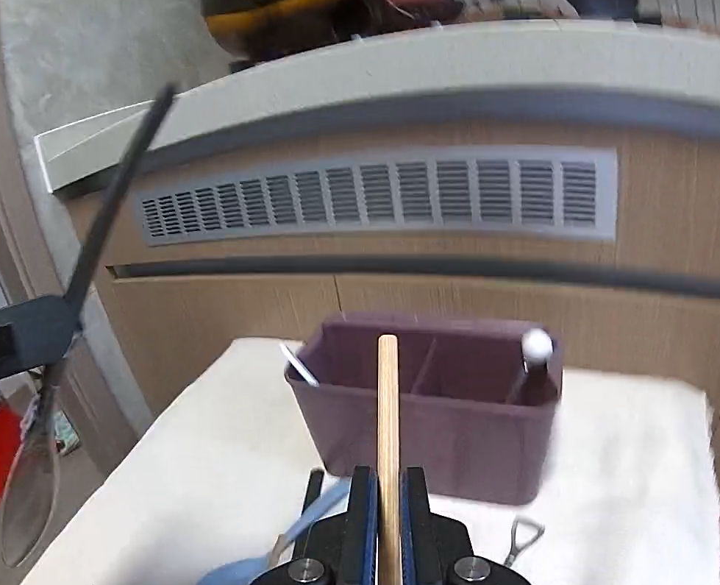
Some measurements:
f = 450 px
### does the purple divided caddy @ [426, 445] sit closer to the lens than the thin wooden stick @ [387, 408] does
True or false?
false

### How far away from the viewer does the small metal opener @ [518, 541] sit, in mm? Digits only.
262

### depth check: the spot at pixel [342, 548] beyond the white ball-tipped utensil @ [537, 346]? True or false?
false

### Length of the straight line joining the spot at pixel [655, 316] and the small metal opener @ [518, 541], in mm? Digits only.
245

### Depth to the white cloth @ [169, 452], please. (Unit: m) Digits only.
0.411

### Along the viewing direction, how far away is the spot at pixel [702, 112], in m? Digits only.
0.267

